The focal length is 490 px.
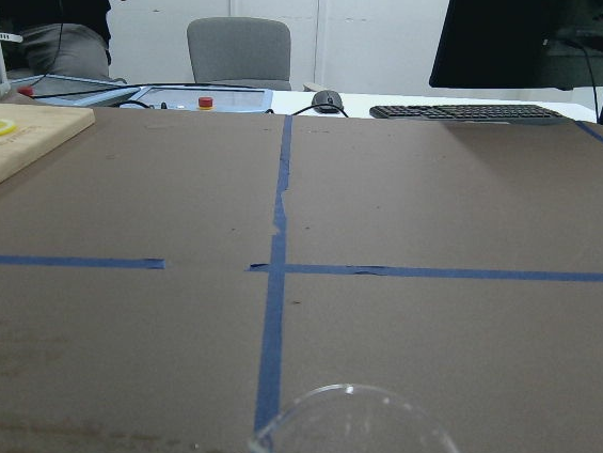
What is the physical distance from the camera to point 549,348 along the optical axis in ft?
0.849

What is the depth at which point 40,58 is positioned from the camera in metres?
1.457

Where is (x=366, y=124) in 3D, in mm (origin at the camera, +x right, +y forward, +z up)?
(86, 650, 135)

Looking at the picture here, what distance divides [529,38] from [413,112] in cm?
38.3

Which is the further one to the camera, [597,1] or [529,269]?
[597,1]

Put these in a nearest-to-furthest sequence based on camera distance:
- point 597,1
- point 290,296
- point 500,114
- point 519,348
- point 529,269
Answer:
point 519,348 → point 290,296 → point 529,269 → point 597,1 → point 500,114

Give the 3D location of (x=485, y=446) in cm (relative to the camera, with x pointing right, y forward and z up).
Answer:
(7.5, 20.2, -8.9)

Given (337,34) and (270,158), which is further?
(337,34)

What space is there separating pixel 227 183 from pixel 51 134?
198mm

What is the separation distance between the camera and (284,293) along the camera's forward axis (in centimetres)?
29.2

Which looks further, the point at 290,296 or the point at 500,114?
the point at 500,114

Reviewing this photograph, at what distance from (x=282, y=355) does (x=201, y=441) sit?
60 mm

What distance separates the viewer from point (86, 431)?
199 mm

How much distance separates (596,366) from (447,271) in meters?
0.101

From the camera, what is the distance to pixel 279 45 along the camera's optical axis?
208.8 cm

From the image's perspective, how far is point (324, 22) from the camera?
2.413 meters

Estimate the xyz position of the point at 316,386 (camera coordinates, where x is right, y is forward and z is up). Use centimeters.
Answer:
(0.7, 22.7, -7.3)

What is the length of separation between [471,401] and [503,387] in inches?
0.80

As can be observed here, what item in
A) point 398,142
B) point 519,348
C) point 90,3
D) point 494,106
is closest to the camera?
point 519,348

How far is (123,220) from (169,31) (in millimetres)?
2311

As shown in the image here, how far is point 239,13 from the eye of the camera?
7.816 ft

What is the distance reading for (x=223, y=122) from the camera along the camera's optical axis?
629 millimetres

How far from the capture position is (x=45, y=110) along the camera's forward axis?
56.8 cm
